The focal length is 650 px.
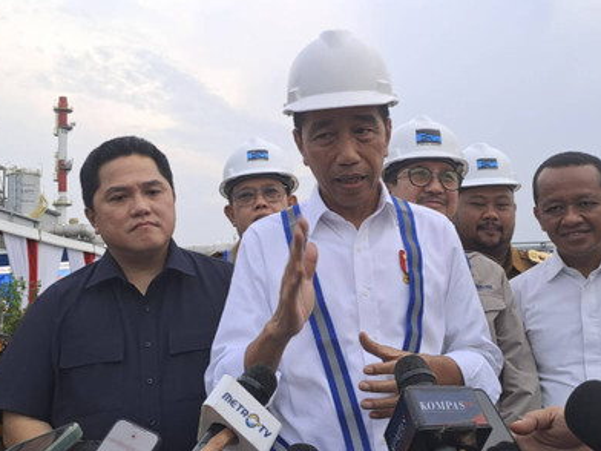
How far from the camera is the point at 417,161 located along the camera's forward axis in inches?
202

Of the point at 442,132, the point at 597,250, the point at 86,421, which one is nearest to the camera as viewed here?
the point at 86,421

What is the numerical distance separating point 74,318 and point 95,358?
0.76 feet

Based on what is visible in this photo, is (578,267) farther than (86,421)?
Yes

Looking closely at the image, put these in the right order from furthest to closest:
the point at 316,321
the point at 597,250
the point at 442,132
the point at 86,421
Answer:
the point at 442,132
the point at 597,250
the point at 86,421
the point at 316,321

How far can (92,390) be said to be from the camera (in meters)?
2.96

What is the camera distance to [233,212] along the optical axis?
633 centimetres

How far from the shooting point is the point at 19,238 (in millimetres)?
17679

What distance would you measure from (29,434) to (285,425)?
4.07 ft

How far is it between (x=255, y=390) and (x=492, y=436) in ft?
1.94

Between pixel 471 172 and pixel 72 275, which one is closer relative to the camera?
pixel 72 275

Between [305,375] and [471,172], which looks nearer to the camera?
[305,375]

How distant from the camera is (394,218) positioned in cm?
265

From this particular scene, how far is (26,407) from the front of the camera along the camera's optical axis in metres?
2.90

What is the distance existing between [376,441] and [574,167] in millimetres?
2184

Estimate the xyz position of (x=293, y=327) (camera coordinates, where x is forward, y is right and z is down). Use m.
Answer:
(2.04, -0.02, 0.32)

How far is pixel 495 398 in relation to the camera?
7.94 feet

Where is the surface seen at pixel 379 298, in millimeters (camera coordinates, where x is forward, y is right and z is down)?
(2452, 298, 274)

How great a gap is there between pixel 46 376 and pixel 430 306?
175 centimetres

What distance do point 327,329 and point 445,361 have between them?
44cm

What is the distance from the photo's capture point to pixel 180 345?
10.1 feet

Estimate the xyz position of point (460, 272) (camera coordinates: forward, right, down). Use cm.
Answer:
(261, 65, 19)

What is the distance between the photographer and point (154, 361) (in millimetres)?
3061
